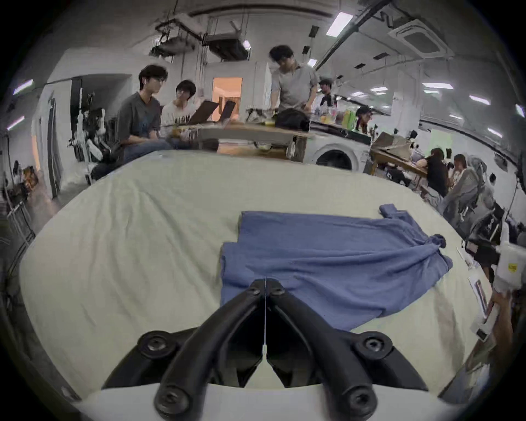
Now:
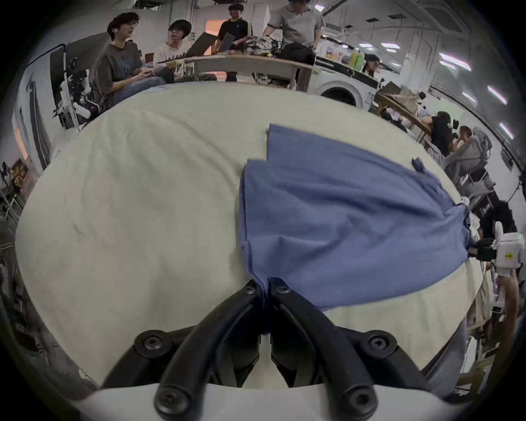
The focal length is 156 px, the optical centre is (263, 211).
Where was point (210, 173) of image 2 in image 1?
[194, 301]
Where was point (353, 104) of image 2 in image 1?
[348, 165]
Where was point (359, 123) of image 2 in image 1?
[352, 198]
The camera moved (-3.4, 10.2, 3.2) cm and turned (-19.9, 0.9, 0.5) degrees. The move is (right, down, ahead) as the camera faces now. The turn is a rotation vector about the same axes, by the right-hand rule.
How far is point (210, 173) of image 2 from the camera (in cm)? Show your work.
In image 1: (194, 301)
Lens distortion: too large to triangulate
Estimated depth ≈ 17.7 cm
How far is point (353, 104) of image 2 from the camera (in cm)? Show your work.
In image 1: (348, 165)
Lens distortion: too large to triangulate
Estimated depth ≈ 96.8 cm
